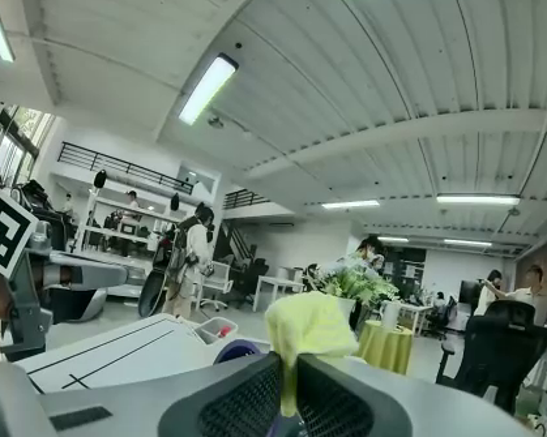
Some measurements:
Q1. How far away does the point at (406, 223) sit from the point where this was shot? Tell me briefly.
A1. Maybe 4.47m.

Q2. When you look at this picture and think about how far things are from the camera, which would you say is nearer, the point at (370, 328) or the point at (312, 210)? Tell me briefly.
A2. the point at (370, 328)

Q3. So is the point at (263, 337) further from the camera than 6m, would you say?
A3. no

Q4. Let me know the depth of the point at (291, 80). Tell me briefly.
A4. Approximately 1.89m.

Q5. i need the depth for the point at (152, 135)
Tell me briefly.
A5. 3.12m from the camera.

